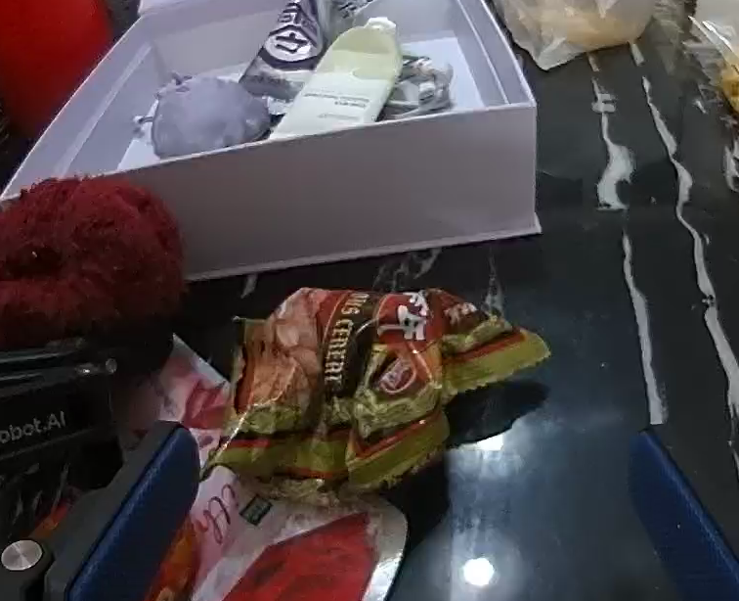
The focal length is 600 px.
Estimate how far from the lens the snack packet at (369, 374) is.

~14.7 cm

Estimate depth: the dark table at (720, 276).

~20.1 cm

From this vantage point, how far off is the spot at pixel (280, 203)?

~22.2 cm

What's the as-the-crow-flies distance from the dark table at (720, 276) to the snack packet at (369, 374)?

~14.6 cm

